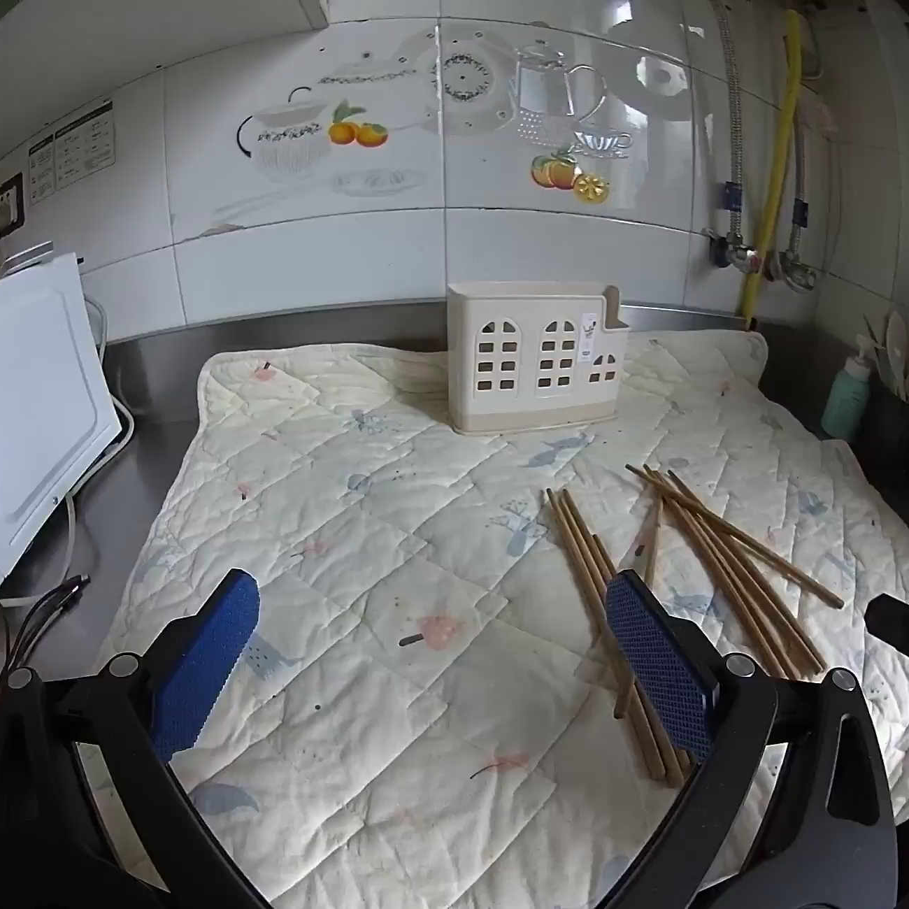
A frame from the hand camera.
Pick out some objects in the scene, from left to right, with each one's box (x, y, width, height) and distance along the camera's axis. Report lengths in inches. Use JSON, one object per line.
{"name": "beige plastic utensil holder", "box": [448, 282, 181, 152], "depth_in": 15.7}
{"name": "wooden chopstick", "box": [546, 489, 120, 291], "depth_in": 6.1}
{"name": "wooden chopstick", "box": [560, 489, 124, 298], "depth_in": 7.8}
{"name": "wooden chopstick", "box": [647, 471, 140, 207], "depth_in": 10.7}

